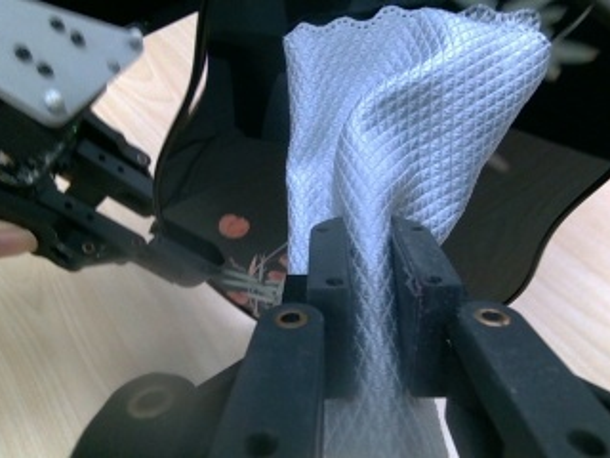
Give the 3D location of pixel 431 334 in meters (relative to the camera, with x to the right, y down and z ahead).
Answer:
(0.023, 0.019, 0.074)

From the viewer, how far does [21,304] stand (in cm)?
31.8

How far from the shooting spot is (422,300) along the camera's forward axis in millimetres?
73

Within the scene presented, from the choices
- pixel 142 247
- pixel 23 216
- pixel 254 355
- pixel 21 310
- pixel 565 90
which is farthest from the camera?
pixel 21 310

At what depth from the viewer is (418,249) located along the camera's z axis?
0.084 m

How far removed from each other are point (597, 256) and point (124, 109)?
436 millimetres

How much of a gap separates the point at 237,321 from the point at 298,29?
8.86 inches

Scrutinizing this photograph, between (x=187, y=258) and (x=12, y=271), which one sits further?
(x=12, y=271)

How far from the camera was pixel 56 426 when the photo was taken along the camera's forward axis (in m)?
0.272

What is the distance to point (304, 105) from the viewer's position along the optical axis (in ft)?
0.396

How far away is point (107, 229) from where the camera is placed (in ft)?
0.650

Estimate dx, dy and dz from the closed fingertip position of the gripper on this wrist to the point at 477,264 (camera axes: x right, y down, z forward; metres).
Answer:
(0.071, 0.011, 0.091)

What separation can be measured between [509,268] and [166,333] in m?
0.228

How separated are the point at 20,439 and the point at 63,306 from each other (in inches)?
3.46

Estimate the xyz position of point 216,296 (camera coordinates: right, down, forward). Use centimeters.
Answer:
(-6.5, 5.0, 30.9)

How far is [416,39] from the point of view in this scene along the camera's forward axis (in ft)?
0.328

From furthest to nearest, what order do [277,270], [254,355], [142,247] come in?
[277,270], [142,247], [254,355]

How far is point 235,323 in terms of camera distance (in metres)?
0.298

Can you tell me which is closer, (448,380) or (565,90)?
(448,380)

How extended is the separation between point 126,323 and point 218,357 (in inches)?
2.90

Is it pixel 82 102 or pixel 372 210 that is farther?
pixel 82 102

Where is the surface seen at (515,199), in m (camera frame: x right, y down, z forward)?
(0.089, -0.012, 0.169)

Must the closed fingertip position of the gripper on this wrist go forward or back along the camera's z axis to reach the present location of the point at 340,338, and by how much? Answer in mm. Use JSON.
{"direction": "back", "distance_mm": 36}

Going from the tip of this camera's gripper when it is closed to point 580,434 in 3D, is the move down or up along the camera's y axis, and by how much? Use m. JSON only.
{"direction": "down", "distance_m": 0.017}

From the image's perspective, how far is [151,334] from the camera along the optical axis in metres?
0.298

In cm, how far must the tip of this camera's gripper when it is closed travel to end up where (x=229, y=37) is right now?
8.5

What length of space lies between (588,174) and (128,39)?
190mm
